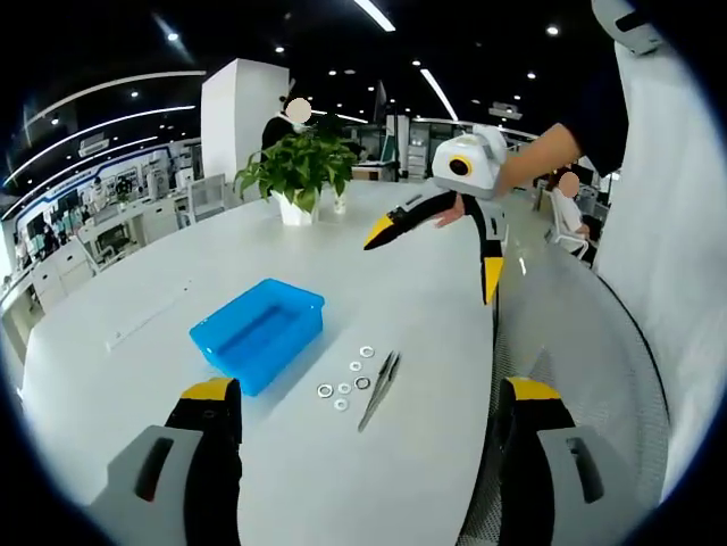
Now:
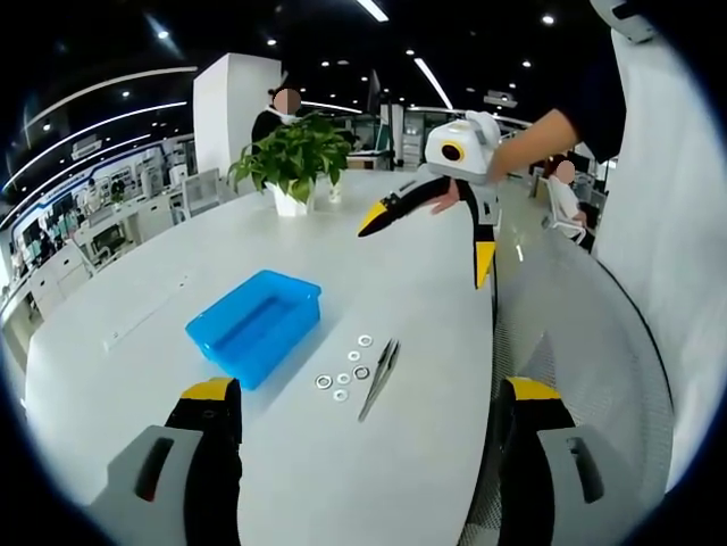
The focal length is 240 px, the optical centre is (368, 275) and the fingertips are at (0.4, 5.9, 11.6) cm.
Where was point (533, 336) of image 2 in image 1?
[533, 351]
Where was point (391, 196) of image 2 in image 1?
[397, 209]
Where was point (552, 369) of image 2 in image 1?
[552, 383]
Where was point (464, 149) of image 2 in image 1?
[471, 164]
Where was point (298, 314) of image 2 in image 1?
[301, 323]
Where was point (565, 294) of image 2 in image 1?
[565, 309]
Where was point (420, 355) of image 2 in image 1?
[422, 367]
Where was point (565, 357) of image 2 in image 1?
[564, 372]
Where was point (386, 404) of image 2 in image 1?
[386, 414]
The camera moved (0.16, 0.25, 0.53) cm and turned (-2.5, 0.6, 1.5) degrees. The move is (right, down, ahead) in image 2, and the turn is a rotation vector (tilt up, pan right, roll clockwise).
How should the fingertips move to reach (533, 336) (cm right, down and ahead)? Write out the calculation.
In image 1: (533, 351)
Lens distortion: too large to triangulate
Estimated depth ≈ 25.1 cm
Right of the camera ≈ 21.5 cm
Down from the camera ≈ 7.9 cm
From the fingertips = (right, down, depth) − fingertips = (21.5, 7.9, 25.1) − (0.4, 5.9, 11.6) = (21.1, 2.0, 13.5) cm
Between the fingers? no
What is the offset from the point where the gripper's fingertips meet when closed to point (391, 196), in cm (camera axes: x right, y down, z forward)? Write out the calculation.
In image 1: (397, 209)
Lens distortion: small
Without the rotation = (397, 209) rotated by (2.5, -0.6, -1.5) degrees = (393, 197)
Disparity in x = 393 − 391 = 2 px, too small to triangulate
Estimated depth ≈ 29.4 cm
Right of the camera ≈ 3.0 cm
Down from the camera ≈ -10.0 cm
From the fingertips = (right, down, depth) − fingertips = (3.0, -10.0, 29.4) − (0.4, 5.9, 11.6) = (2.6, -15.9, 17.8) cm
Between the fingers? no
